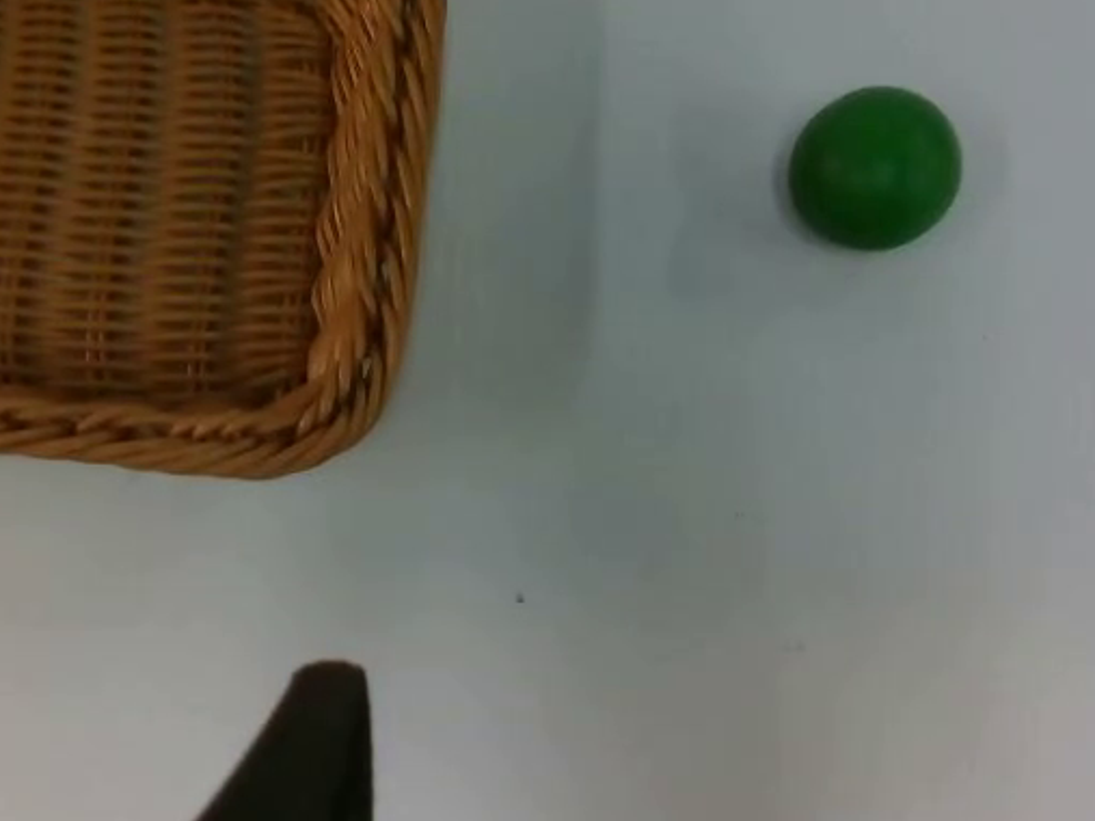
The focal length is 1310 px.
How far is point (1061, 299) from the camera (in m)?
0.37
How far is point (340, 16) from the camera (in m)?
0.38
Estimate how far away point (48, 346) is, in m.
0.36
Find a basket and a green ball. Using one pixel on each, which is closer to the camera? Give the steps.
Basket: pixel (366, 305), depth ≈ 30.8 cm
Green ball: pixel (875, 169), depth ≈ 34.1 cm
Comparison: 30.8 < 34.1
Closer: basket
